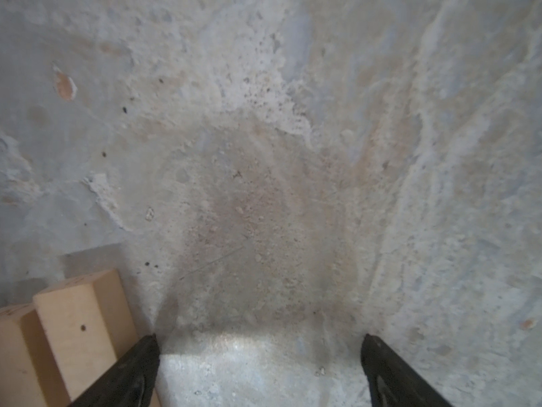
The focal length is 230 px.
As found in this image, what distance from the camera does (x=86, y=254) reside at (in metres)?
0.091

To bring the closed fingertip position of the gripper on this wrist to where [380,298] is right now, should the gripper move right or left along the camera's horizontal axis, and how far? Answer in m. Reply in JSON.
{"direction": "right", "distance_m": 0.051}

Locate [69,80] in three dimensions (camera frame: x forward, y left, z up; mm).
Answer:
(84, 76, 43)

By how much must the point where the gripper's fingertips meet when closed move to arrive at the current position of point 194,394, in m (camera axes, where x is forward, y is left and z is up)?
(0.007, 0.029, -0.025)

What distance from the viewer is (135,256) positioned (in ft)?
0.299

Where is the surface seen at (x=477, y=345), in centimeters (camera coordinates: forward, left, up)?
(9.6, -8.5, -5.5)

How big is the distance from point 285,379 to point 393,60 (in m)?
0.125

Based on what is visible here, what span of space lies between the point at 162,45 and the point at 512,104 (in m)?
0.125

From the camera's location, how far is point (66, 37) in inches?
3.27

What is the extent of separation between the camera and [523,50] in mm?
86

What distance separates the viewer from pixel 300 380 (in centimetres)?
9.7

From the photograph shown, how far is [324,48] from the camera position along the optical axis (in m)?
0.085

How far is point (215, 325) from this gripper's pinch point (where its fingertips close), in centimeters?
2.0

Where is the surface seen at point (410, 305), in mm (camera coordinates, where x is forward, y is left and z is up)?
(94, -57, -39)

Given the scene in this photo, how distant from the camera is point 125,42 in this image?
0.084 meters

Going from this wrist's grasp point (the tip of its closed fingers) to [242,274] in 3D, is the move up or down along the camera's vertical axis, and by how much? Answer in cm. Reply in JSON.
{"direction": "up", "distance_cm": 2.9}

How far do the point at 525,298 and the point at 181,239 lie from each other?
0.458 feet

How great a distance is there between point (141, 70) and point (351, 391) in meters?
0.150

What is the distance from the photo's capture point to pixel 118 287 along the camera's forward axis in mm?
90

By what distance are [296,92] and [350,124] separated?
23 millimetres

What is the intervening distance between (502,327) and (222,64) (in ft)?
0.481

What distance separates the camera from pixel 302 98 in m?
0.086
